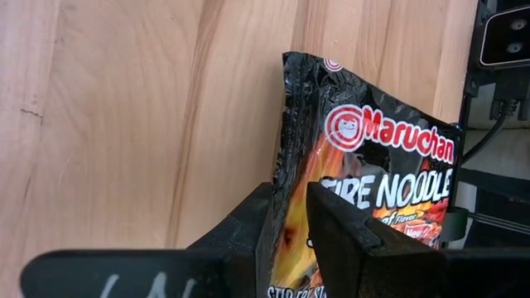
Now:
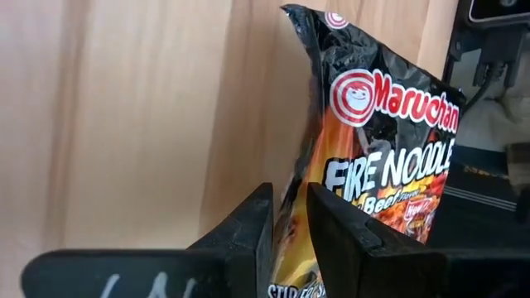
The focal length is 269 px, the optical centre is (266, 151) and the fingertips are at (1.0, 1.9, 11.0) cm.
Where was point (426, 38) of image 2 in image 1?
[441, 80]
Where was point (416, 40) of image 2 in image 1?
[431, 83]
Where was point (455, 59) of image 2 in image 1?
[471, 95]
